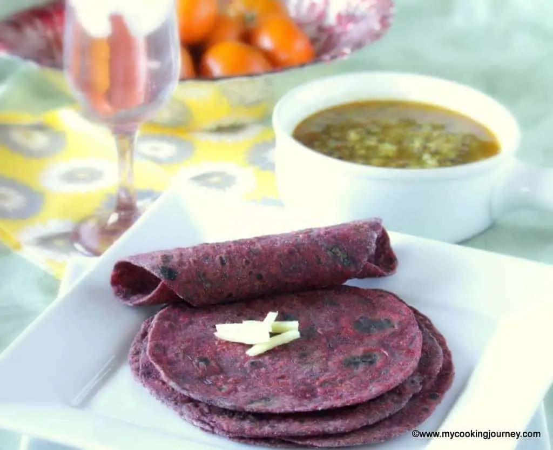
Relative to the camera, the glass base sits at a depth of 901 mm.
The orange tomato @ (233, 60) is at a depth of 987 mm.
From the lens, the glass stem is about 903 mm away.
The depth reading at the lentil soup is 916 mm.
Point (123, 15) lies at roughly 831 mm from the camera.
